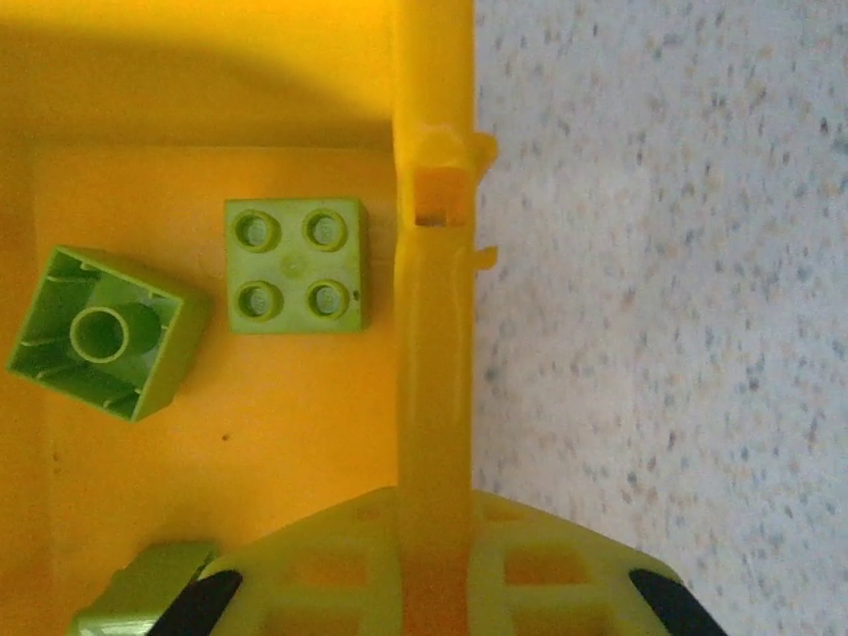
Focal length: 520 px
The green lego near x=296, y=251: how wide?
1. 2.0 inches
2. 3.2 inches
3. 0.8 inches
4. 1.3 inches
4.
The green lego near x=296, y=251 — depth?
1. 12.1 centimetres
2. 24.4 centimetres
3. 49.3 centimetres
1.
